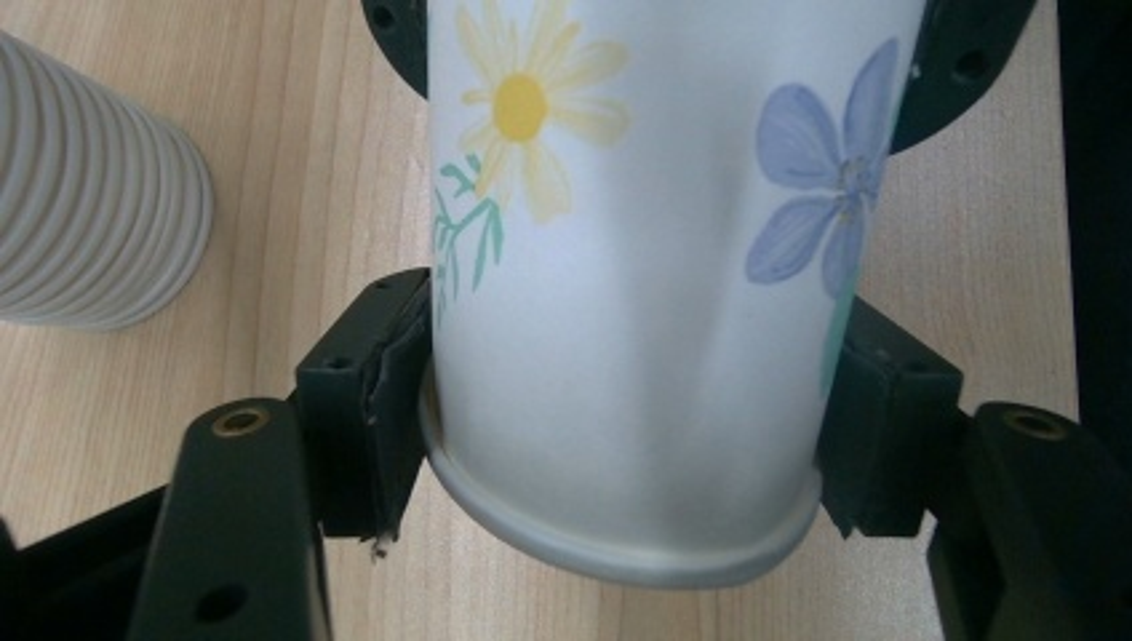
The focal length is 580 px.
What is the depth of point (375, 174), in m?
0.175
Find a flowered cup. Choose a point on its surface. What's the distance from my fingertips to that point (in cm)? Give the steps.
Where the fingertips would meet: at (617, 331), depth ≈ 11.2 cm
Flowered cup: at (663, 134), depth ≈ 4.7 cm
Forward = object depth − fingertip depth = 4.7 − 11.2 = -6.5 cm
Right of the fingertips ≈ -0.2 cm
Down from the fingertips ≈ -1.7 cm
Total distance = √(forward² + right² + down²) = √((-6.5)² + (-0.2)² + (-1.7)²) = 6.7 cm
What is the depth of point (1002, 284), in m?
0.146
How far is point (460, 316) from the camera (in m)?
0.061
